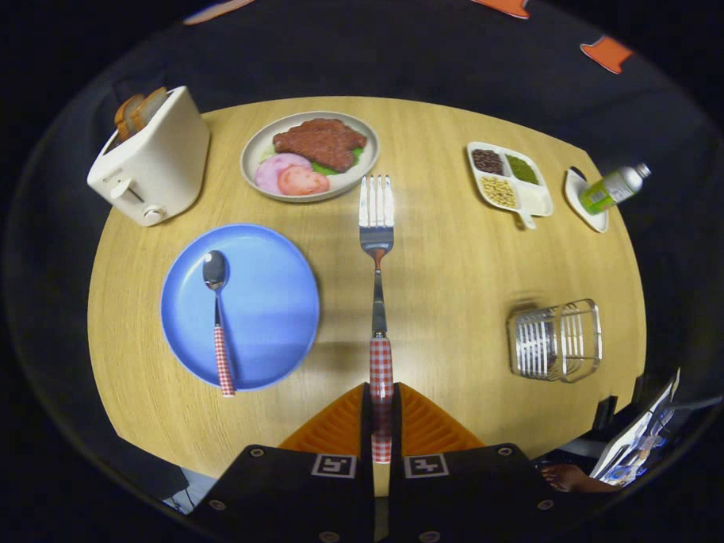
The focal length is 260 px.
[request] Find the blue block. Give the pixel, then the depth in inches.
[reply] Blue block not visible.
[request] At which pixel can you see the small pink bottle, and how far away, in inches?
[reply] Not visible.
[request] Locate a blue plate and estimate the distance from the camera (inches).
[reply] (265,304), 11 in
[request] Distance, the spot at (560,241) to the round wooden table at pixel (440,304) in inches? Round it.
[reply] 11 in.
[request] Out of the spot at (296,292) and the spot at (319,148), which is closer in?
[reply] The spot at (296,292).
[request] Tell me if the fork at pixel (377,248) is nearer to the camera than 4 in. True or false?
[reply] False.
